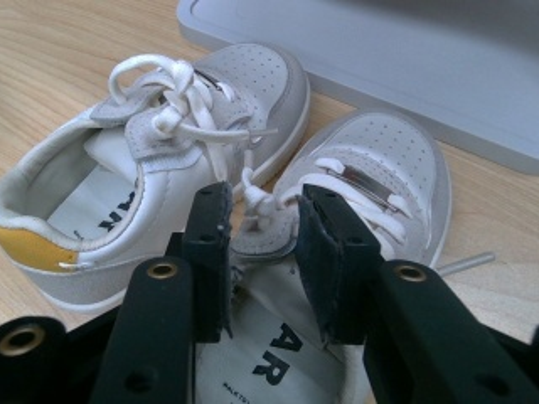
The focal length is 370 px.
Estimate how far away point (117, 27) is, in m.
0.257
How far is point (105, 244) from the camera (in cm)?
12.2
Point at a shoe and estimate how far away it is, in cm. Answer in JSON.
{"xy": [85, 207], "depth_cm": 16.4}
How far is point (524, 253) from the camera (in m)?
0.161
